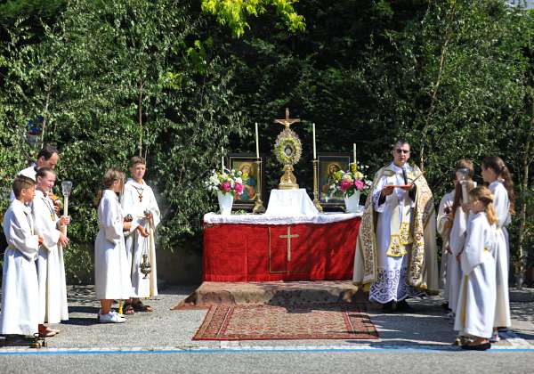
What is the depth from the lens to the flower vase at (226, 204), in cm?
1200.8
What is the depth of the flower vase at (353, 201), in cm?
1217.2
